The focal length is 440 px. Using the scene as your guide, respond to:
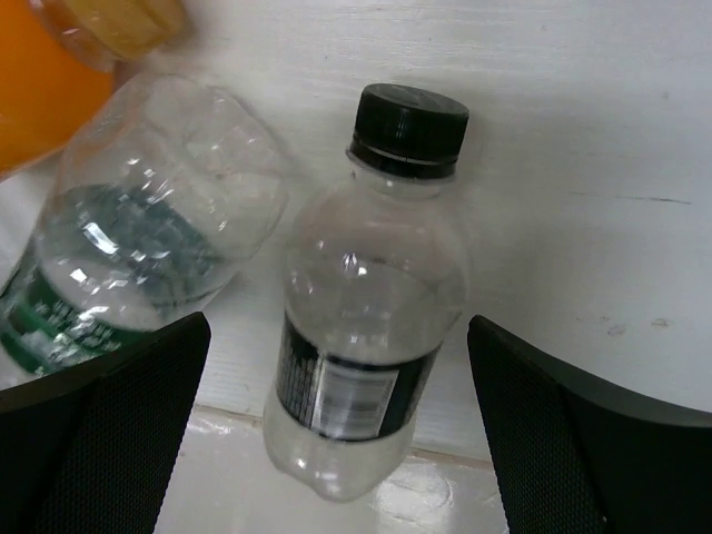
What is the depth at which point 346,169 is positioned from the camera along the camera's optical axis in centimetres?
16.1

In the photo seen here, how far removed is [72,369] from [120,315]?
0.051m

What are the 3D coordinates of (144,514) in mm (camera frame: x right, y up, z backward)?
(-52, -59, -105)

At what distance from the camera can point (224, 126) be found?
0.145 m

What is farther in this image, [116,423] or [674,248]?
[674,248]

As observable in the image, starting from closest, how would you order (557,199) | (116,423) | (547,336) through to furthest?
(116,423)
(557,199)
(547,336)

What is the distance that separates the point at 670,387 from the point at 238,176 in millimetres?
193

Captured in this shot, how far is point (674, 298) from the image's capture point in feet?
0.525

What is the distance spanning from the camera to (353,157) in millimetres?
122

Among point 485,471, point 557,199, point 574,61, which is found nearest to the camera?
point 574,61

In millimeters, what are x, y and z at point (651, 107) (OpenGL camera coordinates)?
(89, 50, -129)

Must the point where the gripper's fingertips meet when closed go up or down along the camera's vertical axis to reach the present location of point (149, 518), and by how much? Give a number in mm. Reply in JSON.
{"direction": "down", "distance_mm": 45}

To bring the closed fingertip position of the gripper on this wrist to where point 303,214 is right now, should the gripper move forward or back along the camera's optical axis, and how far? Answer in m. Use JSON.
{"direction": "forward", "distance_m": 0.025}

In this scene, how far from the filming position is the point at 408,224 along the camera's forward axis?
0.127m

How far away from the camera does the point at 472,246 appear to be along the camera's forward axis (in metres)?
0.166

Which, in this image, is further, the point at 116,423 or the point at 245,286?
the point at 245,286

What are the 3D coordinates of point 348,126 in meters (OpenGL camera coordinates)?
(-0.003, 0.051, -0.152)

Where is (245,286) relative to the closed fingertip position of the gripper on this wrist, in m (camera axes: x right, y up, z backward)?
(-0.045, 0.011, -0.052)

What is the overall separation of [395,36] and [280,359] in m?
0.112

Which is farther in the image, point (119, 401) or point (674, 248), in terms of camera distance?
point (674, 248)

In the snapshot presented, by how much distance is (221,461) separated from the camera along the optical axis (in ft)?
0.932

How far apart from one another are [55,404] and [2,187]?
0.181 meters

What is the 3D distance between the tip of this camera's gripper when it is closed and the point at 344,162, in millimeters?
58

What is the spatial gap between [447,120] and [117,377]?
0.098m

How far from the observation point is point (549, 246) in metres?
0.160

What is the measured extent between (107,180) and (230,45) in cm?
6.1

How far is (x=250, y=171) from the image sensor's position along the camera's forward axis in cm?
14.6
